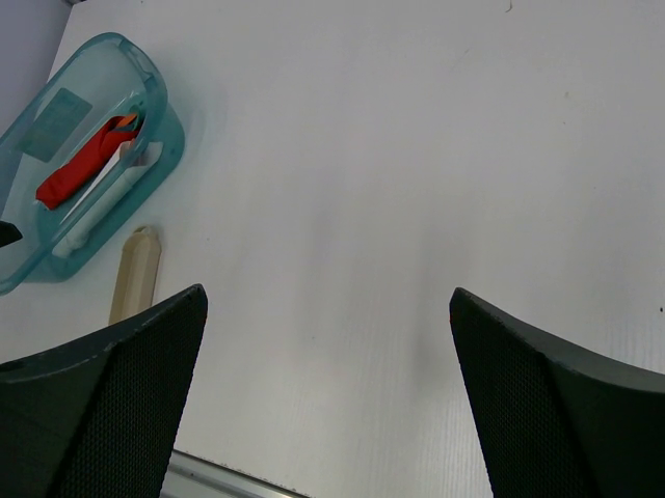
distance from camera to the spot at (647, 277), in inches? 12.0 in
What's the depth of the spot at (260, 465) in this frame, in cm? 39.3 cm
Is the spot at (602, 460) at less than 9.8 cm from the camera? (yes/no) yes
